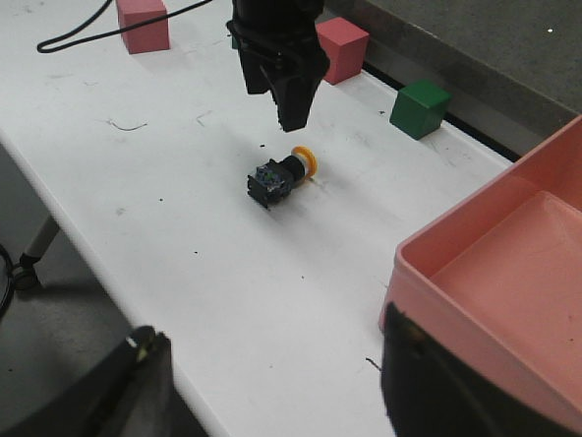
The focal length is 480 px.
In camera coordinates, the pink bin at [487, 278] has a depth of 48.0 cm.
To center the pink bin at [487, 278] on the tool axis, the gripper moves 21.4 cm right and 14.7 cm down.
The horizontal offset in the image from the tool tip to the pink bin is 21.4 cm right.
